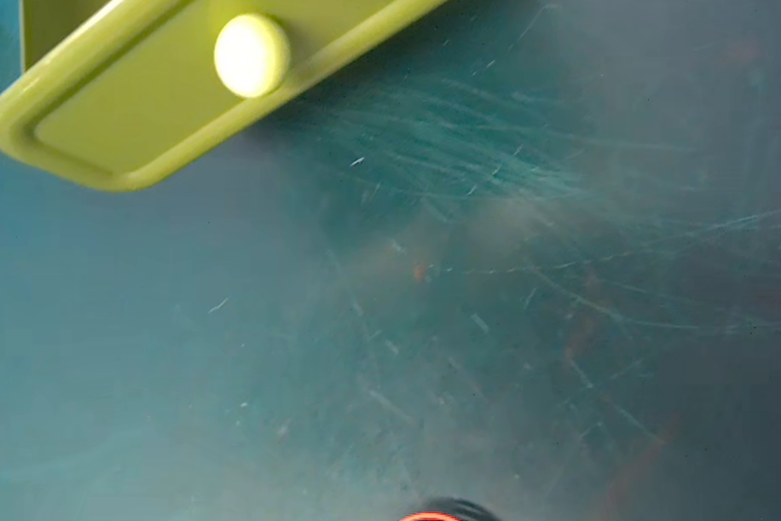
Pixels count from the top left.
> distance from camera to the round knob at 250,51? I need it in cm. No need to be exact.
18 cm from the camera.
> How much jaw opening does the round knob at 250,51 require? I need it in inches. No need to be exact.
It's about 1 in across.
